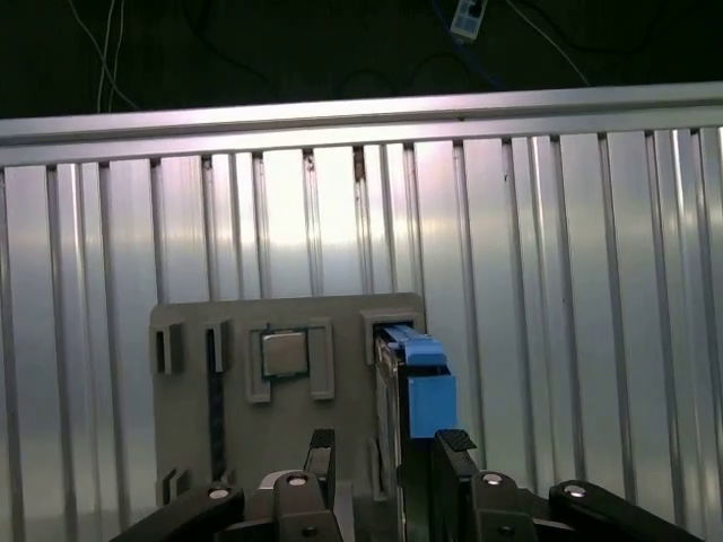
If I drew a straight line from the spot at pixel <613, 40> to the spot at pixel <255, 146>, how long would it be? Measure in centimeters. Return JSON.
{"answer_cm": 132.9}
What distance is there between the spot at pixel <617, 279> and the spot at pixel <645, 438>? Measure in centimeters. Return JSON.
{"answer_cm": 13.1}
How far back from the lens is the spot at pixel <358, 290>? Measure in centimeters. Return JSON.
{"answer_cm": 35.3}
